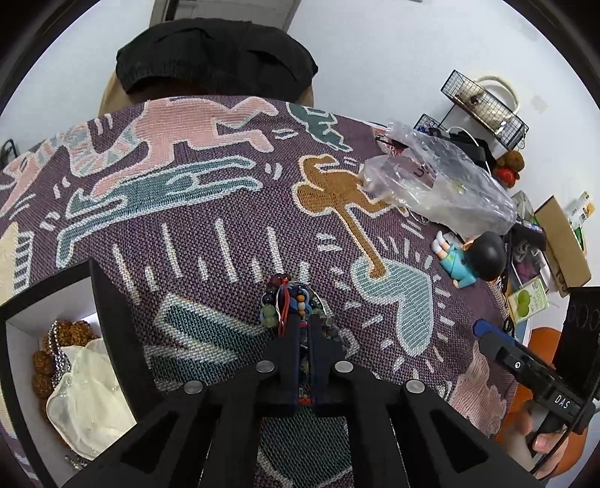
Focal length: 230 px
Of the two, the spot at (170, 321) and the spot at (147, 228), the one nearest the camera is the spot at (170, 321).
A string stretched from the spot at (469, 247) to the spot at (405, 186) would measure 5 inches.
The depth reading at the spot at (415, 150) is 12 inches.
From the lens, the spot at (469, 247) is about 9 inches away.
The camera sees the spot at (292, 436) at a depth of 5 inches.
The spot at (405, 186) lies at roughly 11 inches from the camera.
